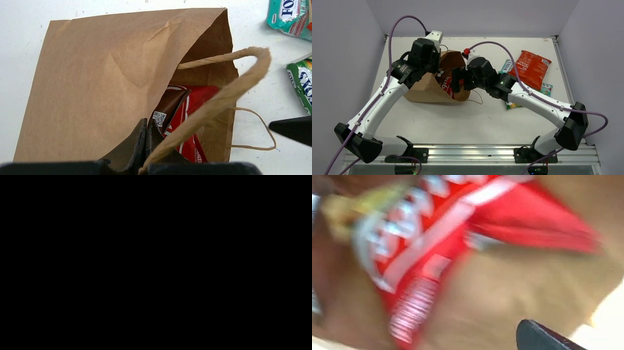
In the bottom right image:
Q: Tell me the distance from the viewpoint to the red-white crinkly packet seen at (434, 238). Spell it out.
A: Twenty-five centimetres
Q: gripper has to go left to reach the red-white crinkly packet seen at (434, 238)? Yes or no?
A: No
